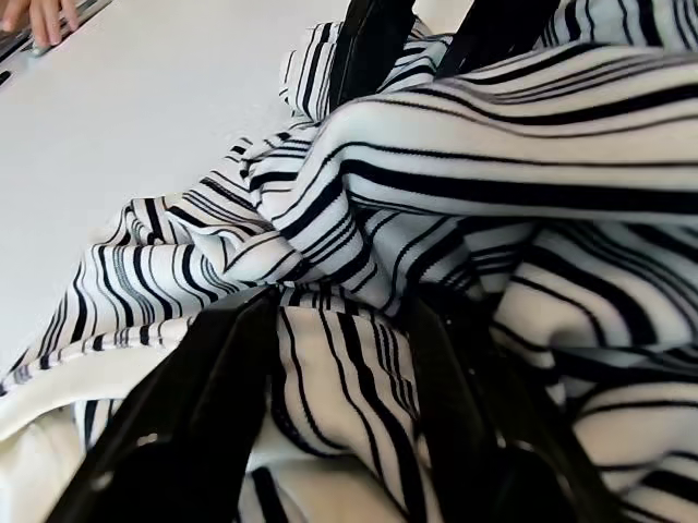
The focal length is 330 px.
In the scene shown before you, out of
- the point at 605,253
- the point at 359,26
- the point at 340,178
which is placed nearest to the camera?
the point at 605,253

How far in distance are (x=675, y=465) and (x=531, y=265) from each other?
46mm

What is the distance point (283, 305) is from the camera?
0.100m

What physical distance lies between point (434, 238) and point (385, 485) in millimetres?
57

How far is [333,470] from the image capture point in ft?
0.239

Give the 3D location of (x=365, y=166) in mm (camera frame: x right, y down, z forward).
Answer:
(3, -29, 83)

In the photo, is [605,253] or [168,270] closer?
[605,253]

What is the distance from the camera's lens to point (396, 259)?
96 mm

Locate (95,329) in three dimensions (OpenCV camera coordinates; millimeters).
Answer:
(-99, 19, 128)

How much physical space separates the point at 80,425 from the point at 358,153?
10.5 centimetres

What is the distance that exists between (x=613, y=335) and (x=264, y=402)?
0.075 metres

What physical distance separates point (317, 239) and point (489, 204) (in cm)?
5.0

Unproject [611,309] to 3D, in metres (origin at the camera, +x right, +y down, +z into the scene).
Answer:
(0.049, 0.006, 0.063)

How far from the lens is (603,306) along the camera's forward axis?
0.208 feet

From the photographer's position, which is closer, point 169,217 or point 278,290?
point 278,290

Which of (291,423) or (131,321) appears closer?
(291,423)

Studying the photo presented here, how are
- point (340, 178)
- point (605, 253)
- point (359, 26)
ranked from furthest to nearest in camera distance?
point (359, 26), point (340, 178), point (605, 253)

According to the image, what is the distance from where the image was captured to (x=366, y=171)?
0.084 meters

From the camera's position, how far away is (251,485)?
0.077 metres

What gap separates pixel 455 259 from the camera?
0.082 meters

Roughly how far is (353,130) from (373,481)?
0.080m

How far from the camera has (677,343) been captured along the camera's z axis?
0.061m

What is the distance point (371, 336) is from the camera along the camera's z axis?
0.096m
